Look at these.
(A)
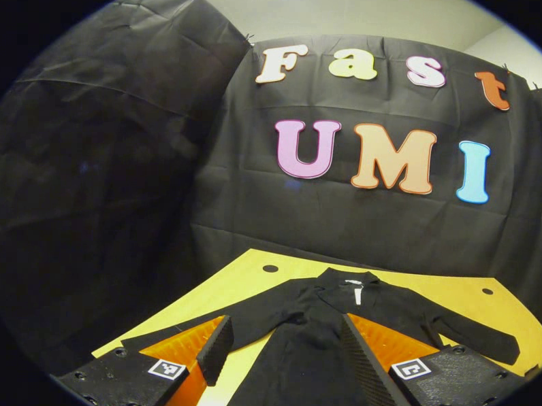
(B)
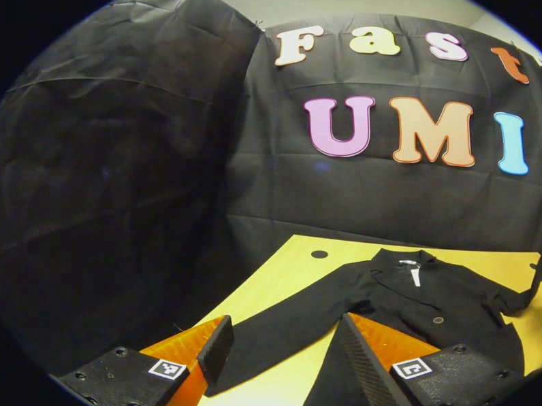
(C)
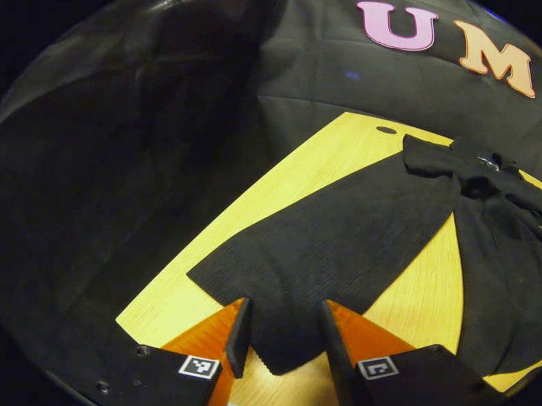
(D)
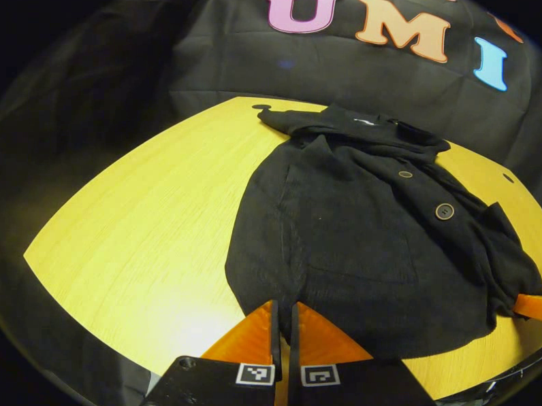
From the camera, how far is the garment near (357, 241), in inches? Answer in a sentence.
In camera coordinates, the garment near (357, 241) has a depth of 6.9 inches.
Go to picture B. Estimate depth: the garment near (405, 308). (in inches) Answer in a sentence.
The camera sees the garment near (405, 308) at a depth of 12.7 inches.
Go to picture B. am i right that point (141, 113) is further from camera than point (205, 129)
No.
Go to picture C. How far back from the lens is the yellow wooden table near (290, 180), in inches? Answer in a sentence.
The estimated depth of the yellow wooden table near (290, 180) from the camera is 9.4 inches.
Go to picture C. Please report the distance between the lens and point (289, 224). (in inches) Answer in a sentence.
The distance from the camera to point (289, 224) is 7.1 inches.
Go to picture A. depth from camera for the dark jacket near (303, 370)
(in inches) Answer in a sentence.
The camera sees the dark jacket near (303, 370) at a depth of 9.8 inches.
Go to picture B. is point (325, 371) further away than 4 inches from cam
Yes.
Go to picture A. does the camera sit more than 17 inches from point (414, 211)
Yes.
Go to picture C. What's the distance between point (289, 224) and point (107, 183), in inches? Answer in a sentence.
The actual distance between point (289, 224) and point (107, 183) is close to 13.7 inches.
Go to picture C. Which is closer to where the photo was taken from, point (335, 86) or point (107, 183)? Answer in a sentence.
Out of point (335, 86) and point (107, 183), closest to the camera is point (107, 183).
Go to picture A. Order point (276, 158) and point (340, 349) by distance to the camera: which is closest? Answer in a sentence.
The nearer to the camera, of point (276, 158) and point (340, 349), is point (340, 349).
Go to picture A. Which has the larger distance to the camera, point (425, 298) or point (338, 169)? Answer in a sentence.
Of point (425, 298) and point (338, 169), the one farther from the camera is point (338, 169).
